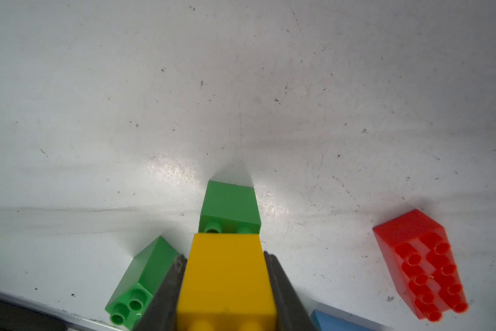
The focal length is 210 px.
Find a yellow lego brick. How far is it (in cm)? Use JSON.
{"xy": [225, 303], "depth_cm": 6.5}
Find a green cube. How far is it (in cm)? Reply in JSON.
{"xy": [229, 215], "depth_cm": 11.2}
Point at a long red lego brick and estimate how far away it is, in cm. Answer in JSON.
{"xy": [412, 239], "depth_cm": 12.7}
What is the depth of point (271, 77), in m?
0.121
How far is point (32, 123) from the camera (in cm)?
13.2
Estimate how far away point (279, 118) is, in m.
0.127
